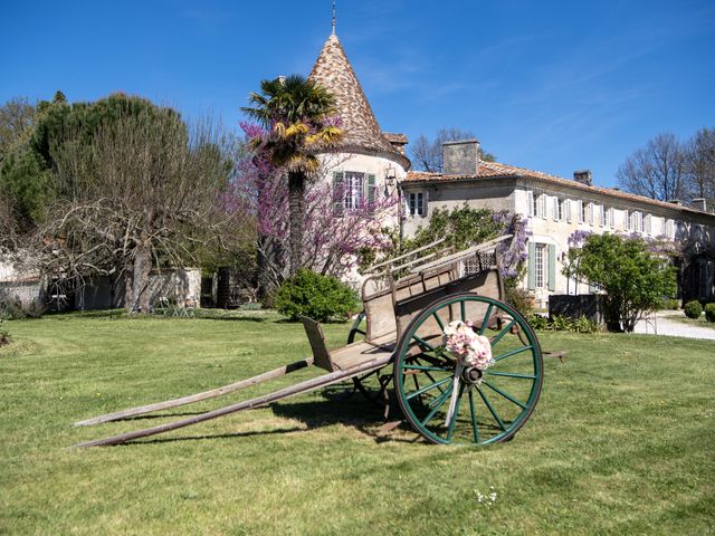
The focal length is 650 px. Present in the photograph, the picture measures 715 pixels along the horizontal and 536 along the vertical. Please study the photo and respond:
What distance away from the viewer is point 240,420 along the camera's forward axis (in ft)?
20.5

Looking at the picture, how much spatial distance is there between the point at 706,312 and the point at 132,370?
2132 centimetres

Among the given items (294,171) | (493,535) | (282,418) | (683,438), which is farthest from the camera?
(294,171)

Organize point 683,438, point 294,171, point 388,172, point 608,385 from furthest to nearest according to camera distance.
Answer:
1. point 388,172
2. point 294,171
3. point 608,385
4. point 683,438

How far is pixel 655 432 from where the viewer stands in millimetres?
5617

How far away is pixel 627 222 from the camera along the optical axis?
35.2m

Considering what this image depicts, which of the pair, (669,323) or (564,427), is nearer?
(564,427)

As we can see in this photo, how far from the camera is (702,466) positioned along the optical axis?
4.61 m

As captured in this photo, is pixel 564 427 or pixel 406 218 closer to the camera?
pixel 564 427

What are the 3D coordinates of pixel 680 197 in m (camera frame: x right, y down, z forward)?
(26.01, -5.70, 52.06)

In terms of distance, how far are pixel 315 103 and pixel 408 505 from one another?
57.8 feet

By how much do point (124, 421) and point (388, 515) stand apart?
10.7 feet

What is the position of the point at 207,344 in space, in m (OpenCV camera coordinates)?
(-3.08, 1.57, 13.28)

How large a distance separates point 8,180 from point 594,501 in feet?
87.5

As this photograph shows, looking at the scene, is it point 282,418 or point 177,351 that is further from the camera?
point 177,351

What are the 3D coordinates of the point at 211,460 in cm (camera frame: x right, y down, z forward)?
(-109, 145, 486)

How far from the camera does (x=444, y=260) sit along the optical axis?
5562 mm

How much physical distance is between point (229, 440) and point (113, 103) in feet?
82.8

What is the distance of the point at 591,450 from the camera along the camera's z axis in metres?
5.05

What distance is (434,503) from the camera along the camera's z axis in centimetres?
394

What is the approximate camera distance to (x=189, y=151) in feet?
78.5

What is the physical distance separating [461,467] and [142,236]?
1810cm

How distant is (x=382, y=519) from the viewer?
3725 millimetres
